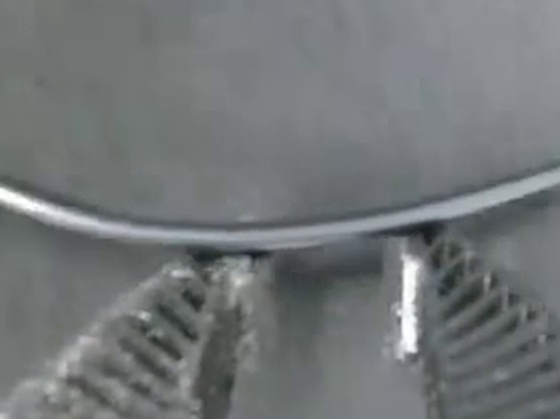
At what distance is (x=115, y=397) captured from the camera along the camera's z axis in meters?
0.093

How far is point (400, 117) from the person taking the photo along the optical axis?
126 millimetres

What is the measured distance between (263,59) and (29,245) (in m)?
0.043

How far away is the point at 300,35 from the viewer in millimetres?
123

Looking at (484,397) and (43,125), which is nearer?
(484,397)

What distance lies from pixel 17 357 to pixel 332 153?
0.183 ft

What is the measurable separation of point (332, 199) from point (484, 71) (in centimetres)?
2.8

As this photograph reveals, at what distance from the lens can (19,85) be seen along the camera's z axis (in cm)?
12.7

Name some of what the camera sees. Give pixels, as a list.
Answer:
- thin black cable [17, 191]

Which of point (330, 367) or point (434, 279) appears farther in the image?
point (330, 367)

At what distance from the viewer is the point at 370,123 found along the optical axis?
126 mm

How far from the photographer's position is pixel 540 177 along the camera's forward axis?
5.02 inches

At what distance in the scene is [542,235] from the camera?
130 mm

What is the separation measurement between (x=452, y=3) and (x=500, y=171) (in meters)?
0.025

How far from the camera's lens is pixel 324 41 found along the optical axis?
12.3cm

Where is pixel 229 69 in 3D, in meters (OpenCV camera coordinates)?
(-0.007, -0.019, 0.125)

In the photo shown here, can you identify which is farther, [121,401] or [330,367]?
[330,367]

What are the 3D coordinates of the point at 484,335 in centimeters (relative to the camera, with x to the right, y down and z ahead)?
(2.2, 1.4, 10.0)
